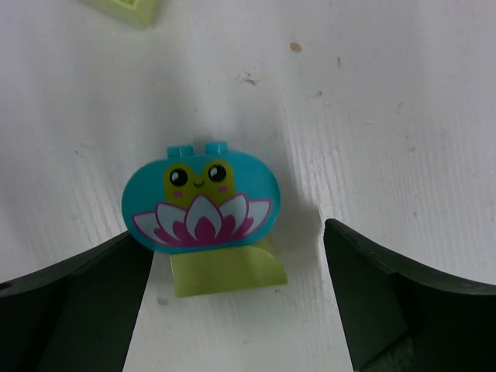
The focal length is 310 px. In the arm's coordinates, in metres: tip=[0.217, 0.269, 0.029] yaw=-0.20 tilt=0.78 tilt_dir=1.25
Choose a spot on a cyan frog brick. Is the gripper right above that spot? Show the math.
Cyan frog brick: at (200, 203)
Spot straight below the gripper: (238, 227)
Error right in the picture ≈ -0.017 m
Error up in the picture ≈ 0.016 m
Picture right, in the arm's axes = (cos(yaw), sin(yaw)) = (cos(-0.20), sin(-0.20)) = (0.980, -0.199)
Picture up, in the arm's axes = (-sin(yaw), cos(yaw)) = (0.199, 0.980)
Move = error right × picture right + error up × picture up = -0.017 × (0.980, -0.199) + 0.016 × (0.199, 0.980) = (-0.013, 0.019) m
Target = tip + move = (0.217, 0.269) + (-0.013, 0.019) = (0.204, 0.288) m
Length of the move = √((-0.013)² + 0.019²) = 0.023 m
Lined up (within 0.02 m)? 0.023 ≥ 0.02, so no
